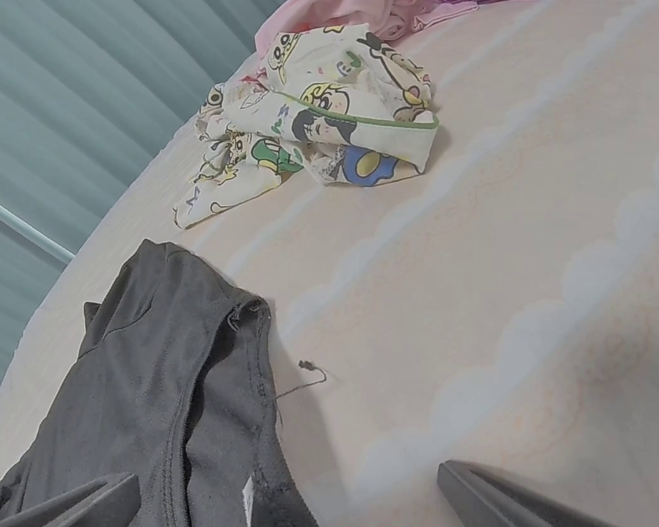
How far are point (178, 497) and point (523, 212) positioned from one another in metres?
0.183

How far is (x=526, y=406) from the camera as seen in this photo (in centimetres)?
7.9

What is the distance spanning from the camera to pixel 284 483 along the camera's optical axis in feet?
0.295

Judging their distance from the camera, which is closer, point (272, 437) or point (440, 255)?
point (272, 437)

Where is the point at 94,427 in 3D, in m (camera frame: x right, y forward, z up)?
(-0.168, 0.180, -0.115)

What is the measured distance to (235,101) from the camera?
264mm

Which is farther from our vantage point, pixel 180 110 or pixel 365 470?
pixel 180 110

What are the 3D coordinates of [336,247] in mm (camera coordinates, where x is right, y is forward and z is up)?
(4, 163, 8)

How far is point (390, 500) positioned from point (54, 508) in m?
0.089

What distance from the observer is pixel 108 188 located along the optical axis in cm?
128.0

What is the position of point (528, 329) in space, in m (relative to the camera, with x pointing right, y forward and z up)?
(0.061, 0.092, -0.018)

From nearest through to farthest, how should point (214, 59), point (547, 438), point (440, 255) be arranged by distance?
point (547, 438) < point (440, 255) < point (214, 59)

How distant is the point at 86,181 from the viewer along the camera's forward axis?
4.000ft

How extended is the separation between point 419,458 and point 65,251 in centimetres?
176.8

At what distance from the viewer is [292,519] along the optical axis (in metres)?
0.081

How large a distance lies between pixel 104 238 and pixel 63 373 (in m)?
0.462

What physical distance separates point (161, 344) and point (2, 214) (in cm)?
166.1

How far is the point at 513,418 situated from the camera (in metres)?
0.079

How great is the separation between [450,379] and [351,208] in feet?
0.350

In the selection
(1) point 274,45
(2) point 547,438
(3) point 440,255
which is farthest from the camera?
(1) point 274,45

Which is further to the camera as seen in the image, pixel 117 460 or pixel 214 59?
pixel 214 59

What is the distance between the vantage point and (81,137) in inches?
44.52

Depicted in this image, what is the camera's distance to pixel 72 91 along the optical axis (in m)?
1.029
